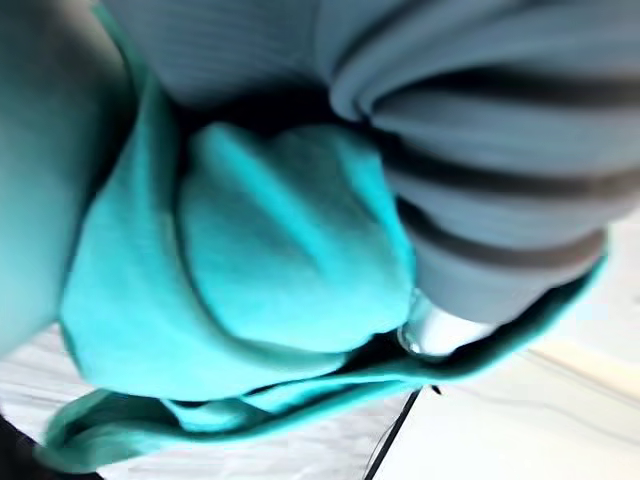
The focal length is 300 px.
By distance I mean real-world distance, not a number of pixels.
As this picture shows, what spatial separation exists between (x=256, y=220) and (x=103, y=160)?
56 mm

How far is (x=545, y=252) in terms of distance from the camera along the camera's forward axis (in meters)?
0.081

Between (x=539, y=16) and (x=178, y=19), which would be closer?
(x=539, y=16)

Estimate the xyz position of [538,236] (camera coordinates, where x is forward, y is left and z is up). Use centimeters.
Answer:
(7.7, -5.3, 0.3)

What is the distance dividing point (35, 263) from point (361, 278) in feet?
0.326

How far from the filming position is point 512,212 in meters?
0.071

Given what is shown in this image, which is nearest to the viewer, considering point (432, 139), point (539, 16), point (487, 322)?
point (539, 16)

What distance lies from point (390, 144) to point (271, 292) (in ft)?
0.177

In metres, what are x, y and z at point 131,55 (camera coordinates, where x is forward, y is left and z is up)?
(0.096, 0.062, 0.061)

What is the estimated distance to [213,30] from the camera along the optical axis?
0.245 ft

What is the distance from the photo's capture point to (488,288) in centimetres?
8.9

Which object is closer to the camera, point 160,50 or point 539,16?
point 539,16

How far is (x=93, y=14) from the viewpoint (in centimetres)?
9.4

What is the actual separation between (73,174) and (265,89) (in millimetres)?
63

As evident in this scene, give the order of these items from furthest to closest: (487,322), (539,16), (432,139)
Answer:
(487,322), (432,139), (539,16)

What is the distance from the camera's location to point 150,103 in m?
0.089

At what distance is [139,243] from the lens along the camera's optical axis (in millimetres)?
89

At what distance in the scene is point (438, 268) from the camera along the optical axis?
0.292 ft

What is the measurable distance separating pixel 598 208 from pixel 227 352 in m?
0.108

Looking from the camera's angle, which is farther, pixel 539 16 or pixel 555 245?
pixel 555 245

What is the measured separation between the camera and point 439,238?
0.084 m

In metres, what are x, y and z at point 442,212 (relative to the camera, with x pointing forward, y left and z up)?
(0.078, -0.029, 0.010)

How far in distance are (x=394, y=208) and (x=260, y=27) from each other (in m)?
0.057
